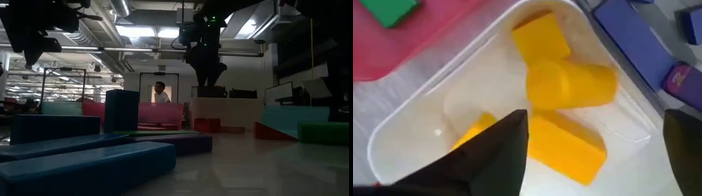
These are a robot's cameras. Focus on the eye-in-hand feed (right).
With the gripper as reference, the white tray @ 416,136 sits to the left.
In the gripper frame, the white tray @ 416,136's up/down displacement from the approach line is 5.1 cm down.
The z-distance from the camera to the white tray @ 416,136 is 19.2 cm.
